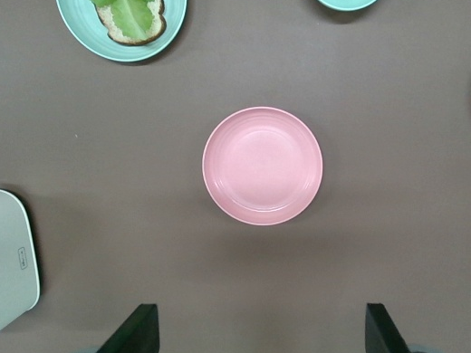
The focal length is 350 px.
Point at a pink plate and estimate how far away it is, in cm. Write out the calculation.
Pixel: (261, 160)
Edge pixels: (203, 166), (322, 166)
Apparent size = 322 - 203 = 119 px
Physical size ≈ 19.6 cm
Depth = focal length × physical size / apparent size = 350 × 19.6 / 119 = 57.6 cm
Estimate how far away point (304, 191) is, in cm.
59.1
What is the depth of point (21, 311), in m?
0.594
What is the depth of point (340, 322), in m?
0.658
